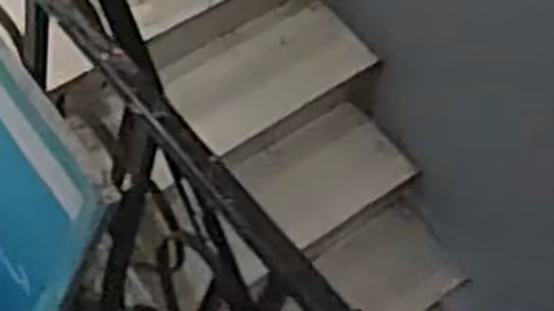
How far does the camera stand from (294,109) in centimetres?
268.8

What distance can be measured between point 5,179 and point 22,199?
0.05m

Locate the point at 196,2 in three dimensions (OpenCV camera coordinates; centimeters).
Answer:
(-19.4, -37.2, 252.7)

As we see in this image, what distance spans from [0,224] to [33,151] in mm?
242

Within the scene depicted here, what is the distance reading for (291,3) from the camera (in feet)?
8.59

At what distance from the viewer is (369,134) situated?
265.6 centimetres

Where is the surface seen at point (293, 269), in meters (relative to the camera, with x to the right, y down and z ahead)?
(0.018, 0.132, 1.228)

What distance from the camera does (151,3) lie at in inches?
97.95

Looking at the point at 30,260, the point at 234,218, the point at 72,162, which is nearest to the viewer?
the point at 234,218

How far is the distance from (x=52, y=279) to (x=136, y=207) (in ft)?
0.91

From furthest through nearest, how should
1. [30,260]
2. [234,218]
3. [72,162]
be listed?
[30,260] → [72,162] → [234,218]

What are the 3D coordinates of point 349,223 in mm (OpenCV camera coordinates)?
(182, 171, 2718)

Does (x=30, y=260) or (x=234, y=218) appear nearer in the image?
(x=234, y=218)

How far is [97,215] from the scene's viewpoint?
1.53 meters

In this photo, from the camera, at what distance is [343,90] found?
104.28 inches

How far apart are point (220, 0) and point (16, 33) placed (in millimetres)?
1022

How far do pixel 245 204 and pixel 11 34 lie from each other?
539mm

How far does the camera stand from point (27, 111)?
1.59 metres

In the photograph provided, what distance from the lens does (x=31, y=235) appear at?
170.5 cm

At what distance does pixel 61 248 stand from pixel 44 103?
23.6 cm

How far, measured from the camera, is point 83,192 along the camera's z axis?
1.53 metres
